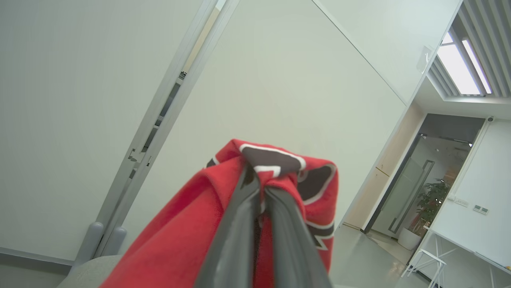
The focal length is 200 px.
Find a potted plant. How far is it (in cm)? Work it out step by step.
Location: (432, 198)
Endpoints: (403, 246), (441, 179)
Span in the image = sqrt((441 - 403)^2 + (246 - 179)^2) = 77 px
Physical span ≈ 138.8 cm
Distance = focal length * physical span / span in the image = 200 * 138.8 / 77 = 360.5 cm
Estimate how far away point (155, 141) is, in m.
0.617
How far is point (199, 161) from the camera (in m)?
0.679
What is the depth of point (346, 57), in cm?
80.8
